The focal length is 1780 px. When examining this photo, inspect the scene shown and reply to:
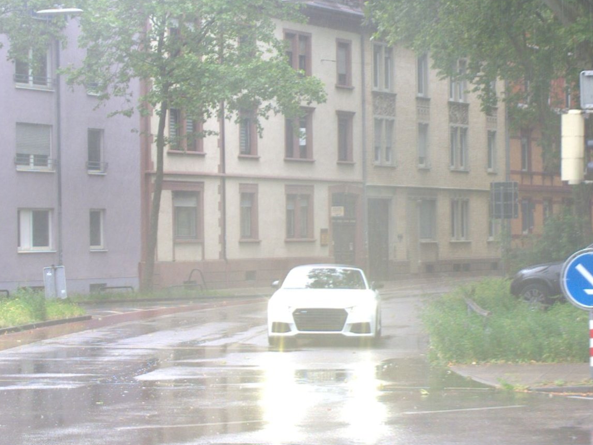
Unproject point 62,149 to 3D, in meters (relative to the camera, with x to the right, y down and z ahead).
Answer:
(-7.94, -2.45, 60.38)

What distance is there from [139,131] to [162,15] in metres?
8.62

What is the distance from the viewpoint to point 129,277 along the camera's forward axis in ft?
208

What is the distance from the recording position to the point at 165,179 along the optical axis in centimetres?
6502

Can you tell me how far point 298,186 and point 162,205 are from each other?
31.4 feet

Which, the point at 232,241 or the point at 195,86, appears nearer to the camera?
the point at 195,86

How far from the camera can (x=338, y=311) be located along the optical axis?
2903 centimetres

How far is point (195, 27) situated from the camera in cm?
5923

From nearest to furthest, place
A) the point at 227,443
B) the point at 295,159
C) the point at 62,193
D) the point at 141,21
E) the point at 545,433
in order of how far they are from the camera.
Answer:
the point at 227,443
the point at 545,433
the point at 141,21
the point at 62,193
the point at 295,159

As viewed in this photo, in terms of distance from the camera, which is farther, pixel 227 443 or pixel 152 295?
pixel 152 295

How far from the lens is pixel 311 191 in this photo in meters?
73.9

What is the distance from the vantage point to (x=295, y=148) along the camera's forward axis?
72910 mm

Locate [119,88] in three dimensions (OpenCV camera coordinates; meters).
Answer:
(-5.81, -4.36, 58.48)

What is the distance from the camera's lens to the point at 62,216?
199 feet

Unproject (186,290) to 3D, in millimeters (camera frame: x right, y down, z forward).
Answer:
(-3721, 2291, 59940)

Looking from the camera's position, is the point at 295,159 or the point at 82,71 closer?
the point at 82,71

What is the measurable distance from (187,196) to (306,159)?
8.77m

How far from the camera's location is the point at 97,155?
203 ft

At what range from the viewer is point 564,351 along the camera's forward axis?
2408 cm

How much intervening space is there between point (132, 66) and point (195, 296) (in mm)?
9243

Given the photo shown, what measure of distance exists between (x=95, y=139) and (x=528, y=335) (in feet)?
128

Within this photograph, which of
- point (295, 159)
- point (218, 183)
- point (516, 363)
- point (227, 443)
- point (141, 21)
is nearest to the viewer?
point (227, 443)

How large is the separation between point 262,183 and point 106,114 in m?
10.3
